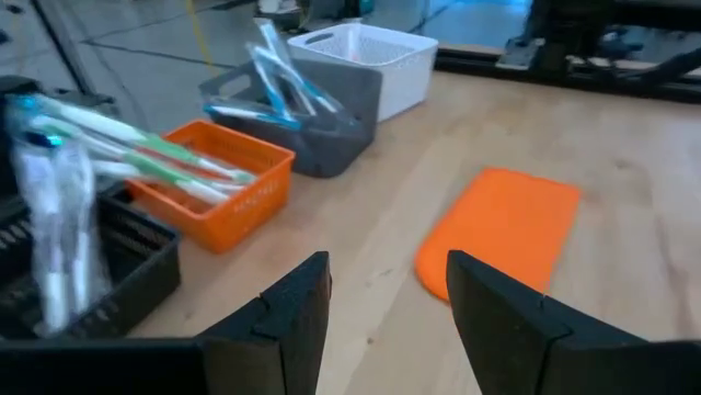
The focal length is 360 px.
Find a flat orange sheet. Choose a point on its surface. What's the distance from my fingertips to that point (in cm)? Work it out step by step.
Where the fingertips would meet: pixel (386, 263), depth: about 11.0 cm
Flat orange sheet: pixel (498, 224), depth: about 32.7 cm
Ahead = object depth - fingertip depth = 32.7 - 11.0 = 21.7 cm
Right of the fingertips: about 12.4 cm
Down from the fingertips: about 0.2 cm
Distance = sqrt(ahead^2 + right^2 + down^2) = sqrt(21.7^2 + 12.4^2 + 0.2^2) = 25.0 cm
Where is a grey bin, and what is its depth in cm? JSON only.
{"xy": [328, 138], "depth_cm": 36.7}
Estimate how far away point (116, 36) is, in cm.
398.5
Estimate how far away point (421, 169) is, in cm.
40.7
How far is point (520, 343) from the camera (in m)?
0.067
